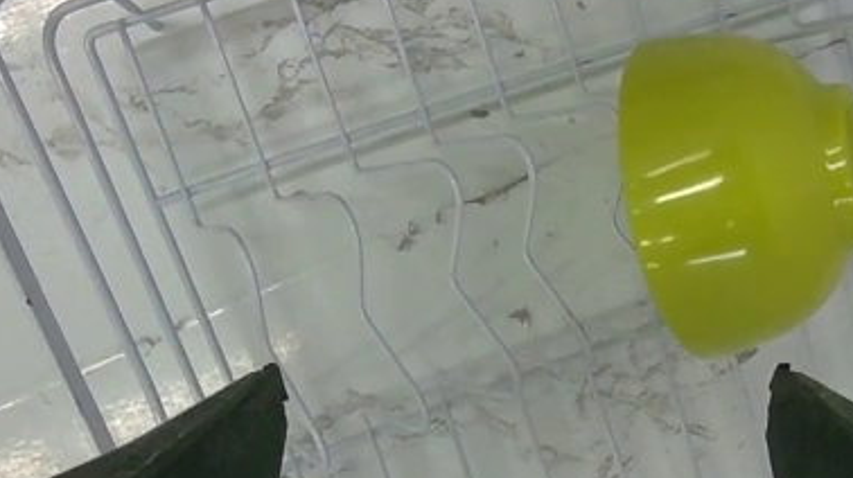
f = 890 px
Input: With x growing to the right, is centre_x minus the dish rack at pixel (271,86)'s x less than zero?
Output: no
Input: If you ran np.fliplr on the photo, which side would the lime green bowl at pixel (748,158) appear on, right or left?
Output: left
